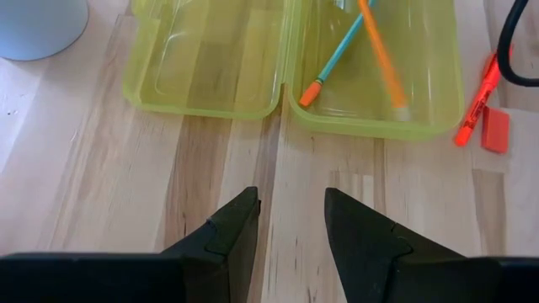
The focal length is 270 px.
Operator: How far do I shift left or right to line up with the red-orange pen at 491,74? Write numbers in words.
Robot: Two hundred fourteen millimetres right
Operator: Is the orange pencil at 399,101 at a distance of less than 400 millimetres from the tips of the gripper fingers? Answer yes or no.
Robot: Yes
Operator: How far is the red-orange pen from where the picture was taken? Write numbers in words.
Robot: Two hundred seventy-six millimetres
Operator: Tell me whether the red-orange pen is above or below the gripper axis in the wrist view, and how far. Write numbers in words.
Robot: Thirty-eight millimetres up
